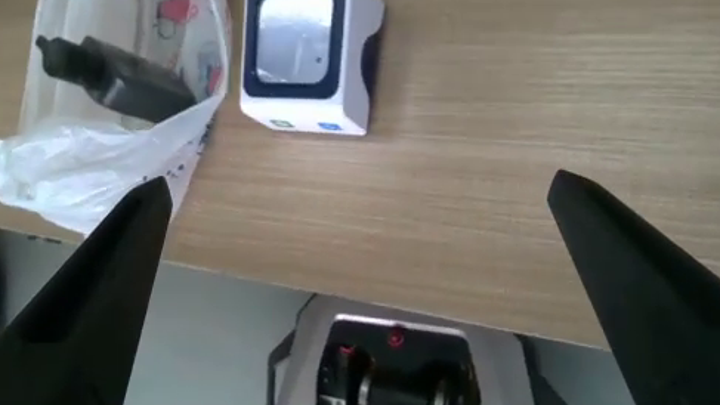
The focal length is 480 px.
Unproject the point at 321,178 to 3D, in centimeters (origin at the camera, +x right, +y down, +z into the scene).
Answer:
(-3.2, -2.0, 40.1)

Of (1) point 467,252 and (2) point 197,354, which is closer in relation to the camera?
(1) point 467,252

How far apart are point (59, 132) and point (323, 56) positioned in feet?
0.743

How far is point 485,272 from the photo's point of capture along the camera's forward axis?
34.8 centimetres

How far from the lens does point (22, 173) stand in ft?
1.238

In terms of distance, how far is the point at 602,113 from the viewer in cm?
33.5

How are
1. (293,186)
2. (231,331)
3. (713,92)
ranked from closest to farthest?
(713,92), (293,186), (231,331)

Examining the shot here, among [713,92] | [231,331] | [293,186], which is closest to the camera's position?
[713,92]

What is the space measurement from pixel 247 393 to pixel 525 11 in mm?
1131

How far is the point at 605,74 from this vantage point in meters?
0.337

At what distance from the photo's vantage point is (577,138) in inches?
13.31

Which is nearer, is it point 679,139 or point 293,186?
point 679,139

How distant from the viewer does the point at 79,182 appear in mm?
379

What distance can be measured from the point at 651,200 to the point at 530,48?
0.130 m

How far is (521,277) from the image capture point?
0.340 meters

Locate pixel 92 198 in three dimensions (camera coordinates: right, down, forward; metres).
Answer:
(-0.222, -0.003, 0.384)

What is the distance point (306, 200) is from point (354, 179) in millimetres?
45

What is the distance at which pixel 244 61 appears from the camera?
1.213 feet

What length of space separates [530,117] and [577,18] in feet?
0.240

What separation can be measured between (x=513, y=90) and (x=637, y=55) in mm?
77

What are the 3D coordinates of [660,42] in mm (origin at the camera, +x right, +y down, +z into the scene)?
(190, -102, 328)

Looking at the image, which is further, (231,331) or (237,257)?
(231,331)

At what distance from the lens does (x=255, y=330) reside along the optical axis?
47.80 inches
